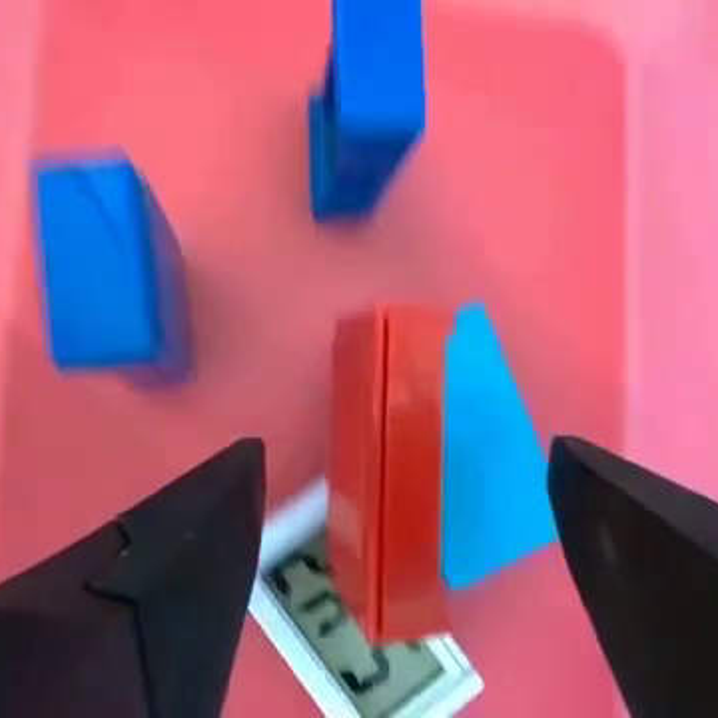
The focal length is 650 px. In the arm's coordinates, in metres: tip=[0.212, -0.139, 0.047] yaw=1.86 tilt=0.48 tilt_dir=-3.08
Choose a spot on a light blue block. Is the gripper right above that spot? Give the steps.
Light blue block: at (493, 463)
Going straight down, the gripper lands at: (406, 461)
Error right in the image ~ 0.029 m
Error up in the image ~ -0.002 m
Image right, in the arm's axes = (cos(yaw), sin(yaw)) = (cos(1.86), sin(1.86)) = (-0.285, 0.958)
Image up, in the arm's axes = (-sin(yaw), cos(yaw)) = (-0.958, -0.285)
Move = error right * image right + error up * image up = 0.029 * (-0.285, 0.958) + (-0.002) * (-0.958, -0.285) = (-0.006, 0.028) m
Goal = tip + move = (0.212, -0.139) + (-0.006, 0.028) = (0.206, -0.111) m
Distance to move = sqrt((-0.006)**2 + 0.028**2) = 0.029 m
Lined up (within 0.02 m)? 0.029 >= 0.02, so no
